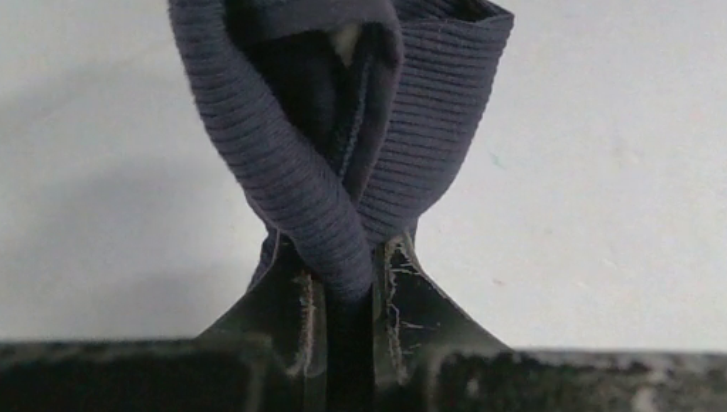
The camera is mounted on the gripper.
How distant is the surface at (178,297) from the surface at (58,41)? 11.8cm
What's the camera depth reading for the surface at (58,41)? 24.7cm
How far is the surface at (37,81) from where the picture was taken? 25.1cm
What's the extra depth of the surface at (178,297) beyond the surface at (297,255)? 15.5cm
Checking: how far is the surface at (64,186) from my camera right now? 25.8cm
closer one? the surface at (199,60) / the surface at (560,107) The surface at (199,60)
